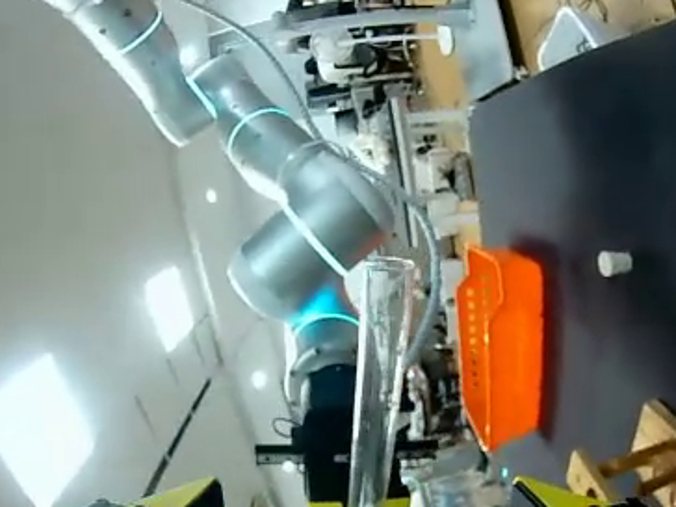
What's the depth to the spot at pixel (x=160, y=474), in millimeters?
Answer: 2247mm
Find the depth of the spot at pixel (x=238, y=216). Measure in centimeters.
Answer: 537cm
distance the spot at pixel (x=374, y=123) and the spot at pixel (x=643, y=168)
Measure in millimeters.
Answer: 1717mm
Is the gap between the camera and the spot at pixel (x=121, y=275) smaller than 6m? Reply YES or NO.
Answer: YES
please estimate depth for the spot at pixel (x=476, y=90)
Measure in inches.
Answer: 89in
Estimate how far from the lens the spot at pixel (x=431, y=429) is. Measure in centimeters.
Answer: 224cm
